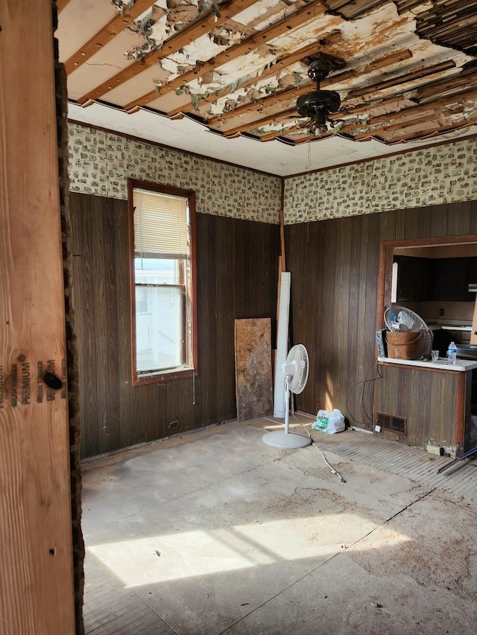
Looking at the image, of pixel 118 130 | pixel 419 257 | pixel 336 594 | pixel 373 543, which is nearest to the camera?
pixel 336 594

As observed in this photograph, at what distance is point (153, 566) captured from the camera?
2.46 meters

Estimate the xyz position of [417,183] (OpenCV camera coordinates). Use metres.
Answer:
(1.85, -1.39, 4.36)

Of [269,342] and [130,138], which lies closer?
[130,138]

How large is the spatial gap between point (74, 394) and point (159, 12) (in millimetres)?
2234

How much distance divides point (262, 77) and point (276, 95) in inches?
11.9

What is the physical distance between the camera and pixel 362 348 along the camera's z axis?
4848 mm

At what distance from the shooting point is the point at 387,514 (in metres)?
3.04

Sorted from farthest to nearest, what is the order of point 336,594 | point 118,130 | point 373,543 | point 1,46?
point 118,130, point 373,543, point 336,594, point 1,46

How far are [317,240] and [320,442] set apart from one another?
242 centimetres

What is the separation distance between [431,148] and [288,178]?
183cm

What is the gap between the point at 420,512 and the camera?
10.1ft

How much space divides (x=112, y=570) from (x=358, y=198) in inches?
168

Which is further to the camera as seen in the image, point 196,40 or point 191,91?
point 191,91

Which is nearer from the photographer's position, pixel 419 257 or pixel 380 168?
pixel 380 168

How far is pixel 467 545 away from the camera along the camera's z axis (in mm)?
2676

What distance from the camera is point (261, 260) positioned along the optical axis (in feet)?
17.8

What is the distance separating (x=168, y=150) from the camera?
14.4 ft

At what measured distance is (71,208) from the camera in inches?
147

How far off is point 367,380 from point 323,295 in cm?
116

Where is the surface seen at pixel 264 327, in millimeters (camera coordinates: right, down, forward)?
(341, 134, 5406)

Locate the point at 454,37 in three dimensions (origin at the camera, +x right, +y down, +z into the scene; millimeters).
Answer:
(1212, -1574, 2357)

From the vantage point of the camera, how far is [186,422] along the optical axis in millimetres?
4734
